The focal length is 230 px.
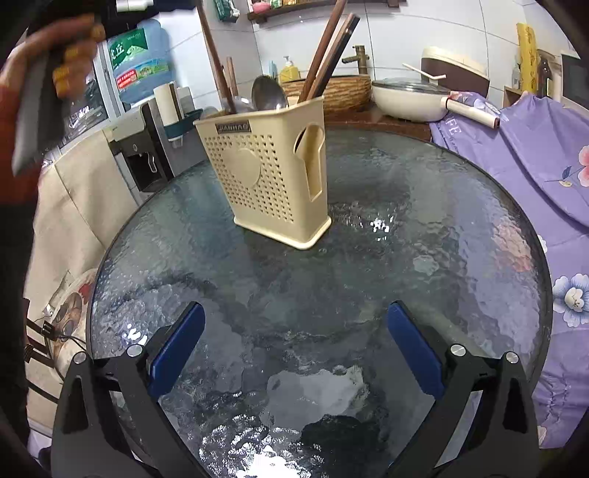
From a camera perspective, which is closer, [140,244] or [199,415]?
[199,415]

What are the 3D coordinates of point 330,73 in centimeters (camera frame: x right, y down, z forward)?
(3.4, -15.7, 17.4)

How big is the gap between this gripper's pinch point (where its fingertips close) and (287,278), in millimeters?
105

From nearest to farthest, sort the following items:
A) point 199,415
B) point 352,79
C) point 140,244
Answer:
1. point 199,415
2. point 140,244
3. point 352,79

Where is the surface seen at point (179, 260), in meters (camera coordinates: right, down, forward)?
(-0.158, 0.032, 0.284)

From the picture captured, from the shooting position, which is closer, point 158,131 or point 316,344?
point 316,344

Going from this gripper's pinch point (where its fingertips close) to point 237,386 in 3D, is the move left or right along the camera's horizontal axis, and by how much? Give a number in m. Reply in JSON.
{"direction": "left", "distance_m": 0.048}

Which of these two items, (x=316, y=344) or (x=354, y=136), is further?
(x=354, y=136)

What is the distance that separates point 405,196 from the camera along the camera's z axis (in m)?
0.305

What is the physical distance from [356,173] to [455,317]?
0.287 metres

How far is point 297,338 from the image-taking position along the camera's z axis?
0.183 metres

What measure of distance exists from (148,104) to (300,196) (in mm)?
836

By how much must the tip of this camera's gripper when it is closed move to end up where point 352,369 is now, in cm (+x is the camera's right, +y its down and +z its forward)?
(4.4, 6.8, 2.4)

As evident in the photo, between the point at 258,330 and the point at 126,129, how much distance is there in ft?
3.278

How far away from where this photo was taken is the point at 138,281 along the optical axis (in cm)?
26.7

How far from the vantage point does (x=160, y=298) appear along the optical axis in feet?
0.785

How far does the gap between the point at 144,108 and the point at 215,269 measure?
789 mm

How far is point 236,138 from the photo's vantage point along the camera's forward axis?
201 mm

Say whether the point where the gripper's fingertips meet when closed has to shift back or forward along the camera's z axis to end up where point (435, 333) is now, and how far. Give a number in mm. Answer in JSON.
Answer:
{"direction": "back", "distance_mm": 56}

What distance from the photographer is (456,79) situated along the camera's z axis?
510 millimetres

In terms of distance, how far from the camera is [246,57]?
843 mm

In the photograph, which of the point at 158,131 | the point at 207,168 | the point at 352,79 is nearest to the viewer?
the point at 207,168

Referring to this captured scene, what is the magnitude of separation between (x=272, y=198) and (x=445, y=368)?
0.699ft

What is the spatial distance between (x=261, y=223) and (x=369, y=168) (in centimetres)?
23.2

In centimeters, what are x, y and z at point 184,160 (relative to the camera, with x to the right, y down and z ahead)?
(-48.7, -34.1, 88.2)

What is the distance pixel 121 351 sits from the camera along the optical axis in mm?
182

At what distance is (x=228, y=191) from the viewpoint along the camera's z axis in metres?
0.280
